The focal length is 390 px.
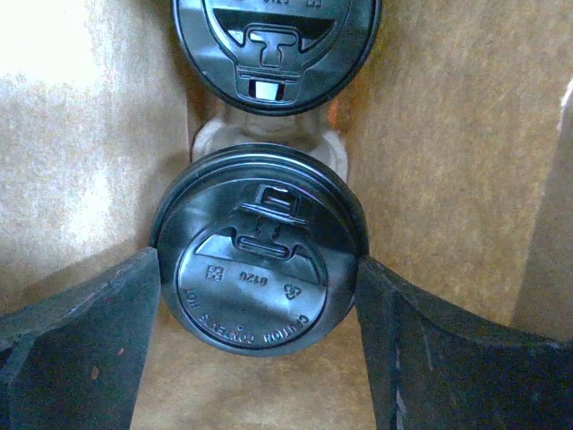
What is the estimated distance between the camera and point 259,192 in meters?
0.13

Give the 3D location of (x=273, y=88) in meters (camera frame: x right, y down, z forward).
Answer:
(-0.005, -0.047, 0.143)

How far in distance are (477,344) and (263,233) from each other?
0.09m

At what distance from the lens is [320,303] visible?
0.464 ft

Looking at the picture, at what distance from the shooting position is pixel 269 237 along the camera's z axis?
13.5 centimetres

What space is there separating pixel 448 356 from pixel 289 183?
7.5 centimetres

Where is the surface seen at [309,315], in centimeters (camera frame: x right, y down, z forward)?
(0.8, 3.7, 14.3)

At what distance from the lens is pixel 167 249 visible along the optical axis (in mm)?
136

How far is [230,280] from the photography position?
141 mm

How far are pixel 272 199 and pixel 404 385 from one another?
0.07 meters

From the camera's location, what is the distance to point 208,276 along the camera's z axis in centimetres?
14.0

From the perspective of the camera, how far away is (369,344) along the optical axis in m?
0.12

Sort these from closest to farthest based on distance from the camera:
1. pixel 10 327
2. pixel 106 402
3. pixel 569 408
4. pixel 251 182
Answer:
pixel 569 408
pixel 10 327
pixel 106 402
pixel 251 182

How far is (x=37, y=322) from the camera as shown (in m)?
0.08

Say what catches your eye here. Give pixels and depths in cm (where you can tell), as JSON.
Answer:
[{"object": "black lid", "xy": [259, 287], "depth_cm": 14.1}, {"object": "pulp holder", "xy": [211, 135]}]

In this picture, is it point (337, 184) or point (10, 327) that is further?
point (337, 184)

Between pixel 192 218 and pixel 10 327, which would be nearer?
pixel 10 327

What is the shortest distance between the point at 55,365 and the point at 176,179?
0.07m
